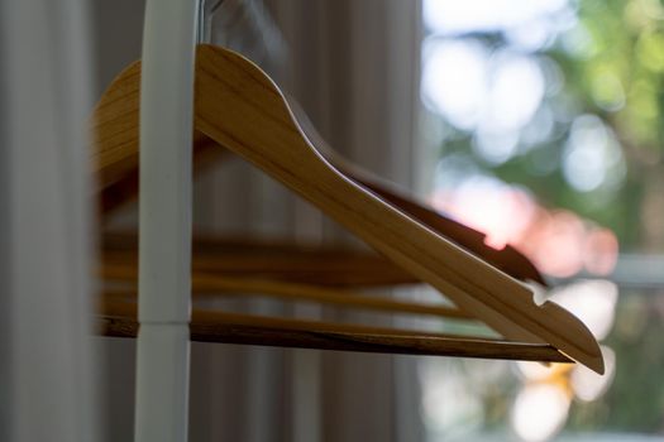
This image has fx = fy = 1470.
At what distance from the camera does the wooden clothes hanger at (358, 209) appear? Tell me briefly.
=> Close to 21.4 inches.
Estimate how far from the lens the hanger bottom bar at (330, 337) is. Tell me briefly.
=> 21.1 inches.
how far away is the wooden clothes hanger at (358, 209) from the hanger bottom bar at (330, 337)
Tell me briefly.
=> 1.9 inches
